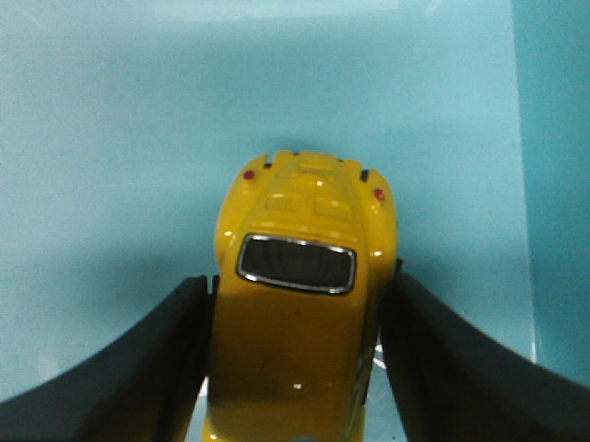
- Depth estimate for pixel (524, 256), please.
- About 6.8 inches.
- Need to know the nearer one: pixel (49, 399) or pixel (71, 108).
- Pixel (49, 399).
- Not the pixel distance, the real one: how far is pixel (386, 153) from pixel (348, 267)?
- About 3.3 inches.
- depth of pixel (386, 153)
- About 6.9 inches.
- what is the distance from camera to pixel (36, 130) minus the distance to pixel (348, 267)
- About 2.9 inches.
- How far would I have to move to get from pixel (524, 256) to pixel (36, 130) in a straight line?
- About 7.6 inches.
